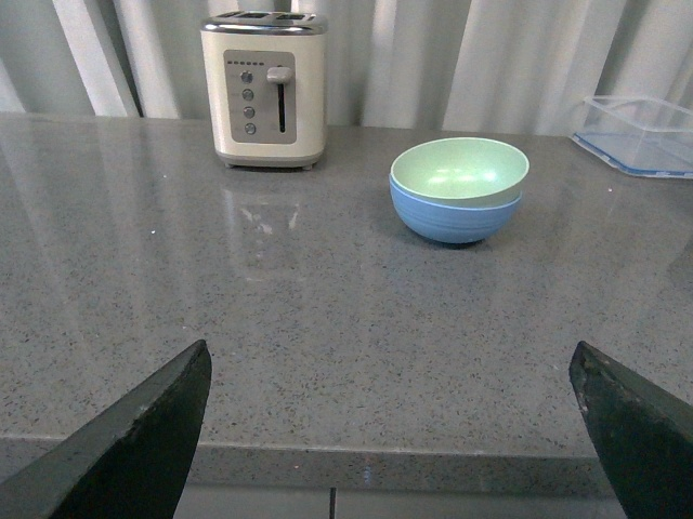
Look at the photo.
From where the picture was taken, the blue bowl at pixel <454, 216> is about 39.7 centimetres away.
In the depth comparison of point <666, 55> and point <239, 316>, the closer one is point <239, 316>.
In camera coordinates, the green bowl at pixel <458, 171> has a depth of 48.7 centimetres.
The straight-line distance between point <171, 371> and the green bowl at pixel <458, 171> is 45.2 centimetres.
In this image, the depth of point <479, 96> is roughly 77.4 centimetres.
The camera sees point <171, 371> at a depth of 8.5 centimetres.
